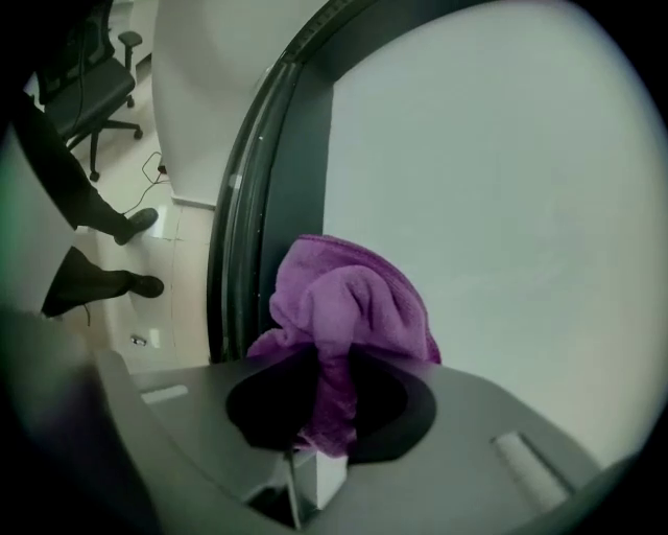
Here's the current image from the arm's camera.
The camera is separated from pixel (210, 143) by 34.3 cm.
